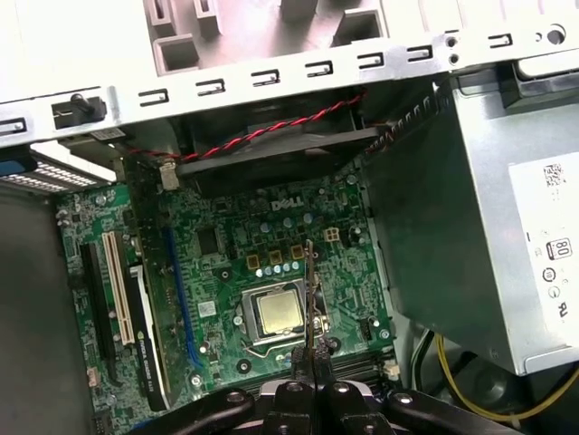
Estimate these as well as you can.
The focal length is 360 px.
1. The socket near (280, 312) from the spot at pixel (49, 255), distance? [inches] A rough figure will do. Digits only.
7
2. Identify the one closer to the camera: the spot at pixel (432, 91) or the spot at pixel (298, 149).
spot at pixel (298, 149)
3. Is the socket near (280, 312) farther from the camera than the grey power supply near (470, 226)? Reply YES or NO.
YES
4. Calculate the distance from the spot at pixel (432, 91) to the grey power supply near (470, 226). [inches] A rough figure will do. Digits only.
3
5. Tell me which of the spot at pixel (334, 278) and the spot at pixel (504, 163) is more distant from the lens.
spot at pixel (334, 278)
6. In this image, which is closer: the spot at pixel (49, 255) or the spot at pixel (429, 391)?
spot at pixel (49, 255)
